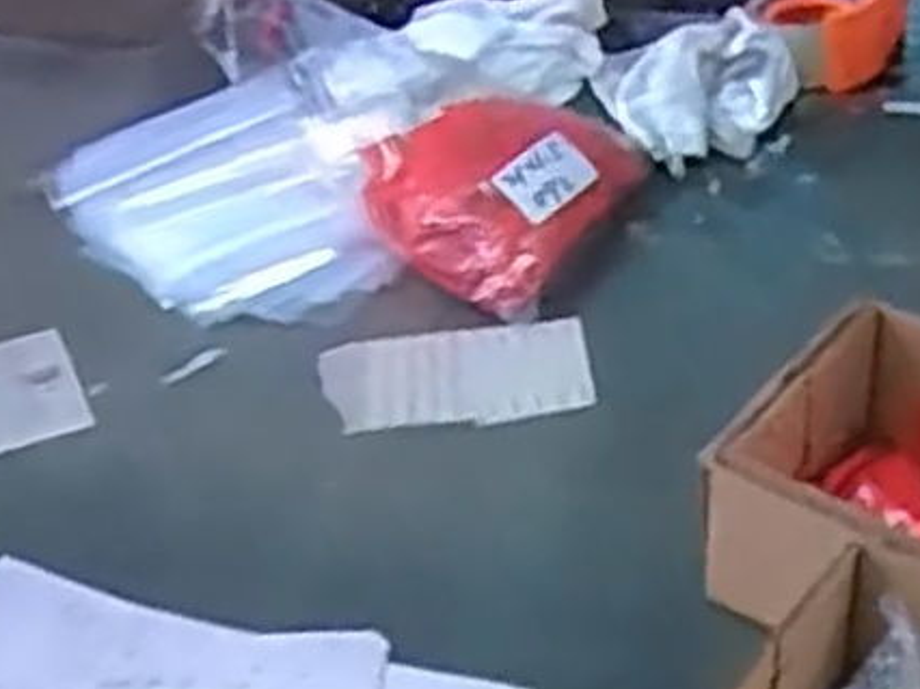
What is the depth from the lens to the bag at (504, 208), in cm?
100.8
